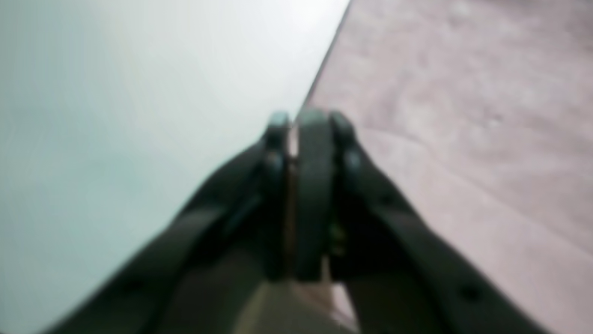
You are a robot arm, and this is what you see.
Which one is farther, camera-wise: point (53, 45) or point (490, 255)?
[A] point (490, 255)
[B] point (53, 45)

A

Looking at this photo, what's the depth of point (438, 52)?
[A] 17.2 centimeters
[B] 4.3 centimeters
[C] 8.6 centimeters

A

Figure out the depth difference between point (397, 106) and the closer point (413, 283)
[A] 22.3 centimeters
[B] 6.5 centimeters
[C] 9.8 centimeters
[D] 14.8 centimeters

C

What's the depth of point (430, 84) in this frame?
[A] 17.2 centimeters
[B] 12.1 centimeters
[C] 24.4 centimeters
[D] 8.5 centimeters

A

What is the direct line distance between point (397, 106) and point (430, 84)?

1.9 centimeters

